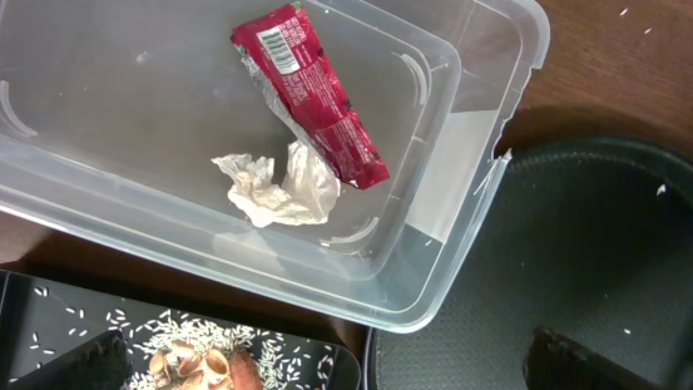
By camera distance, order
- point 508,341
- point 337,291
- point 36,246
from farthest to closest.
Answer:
point 508,341, point 36,246, point 337,291

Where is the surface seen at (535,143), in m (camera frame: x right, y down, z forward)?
(0.152, -0.041, 0.334)

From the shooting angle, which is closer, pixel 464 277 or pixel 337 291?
pixel 337 291

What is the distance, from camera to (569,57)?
13.06 inches

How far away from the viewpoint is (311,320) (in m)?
0.320

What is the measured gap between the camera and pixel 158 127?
0.282 metres

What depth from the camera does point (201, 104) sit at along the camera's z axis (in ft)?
0.937

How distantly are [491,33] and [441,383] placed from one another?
273mm

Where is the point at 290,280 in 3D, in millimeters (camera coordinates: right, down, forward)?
(-36, 54, 256)

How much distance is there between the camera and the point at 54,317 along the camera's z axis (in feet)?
0.930

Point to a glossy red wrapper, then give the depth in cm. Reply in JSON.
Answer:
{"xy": [306, 93], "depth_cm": 26.9}

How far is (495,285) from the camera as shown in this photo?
1.117ft

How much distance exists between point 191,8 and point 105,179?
13.3 centimetres

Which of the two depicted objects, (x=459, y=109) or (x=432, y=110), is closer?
(x=459, y=109)

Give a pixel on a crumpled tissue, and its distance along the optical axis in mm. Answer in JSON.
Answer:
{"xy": [277, 191], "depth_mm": 266}

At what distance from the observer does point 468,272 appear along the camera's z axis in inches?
13.18

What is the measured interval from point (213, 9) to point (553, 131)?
27.6 centimetres

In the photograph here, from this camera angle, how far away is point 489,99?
238mm

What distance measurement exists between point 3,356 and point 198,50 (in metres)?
0.263
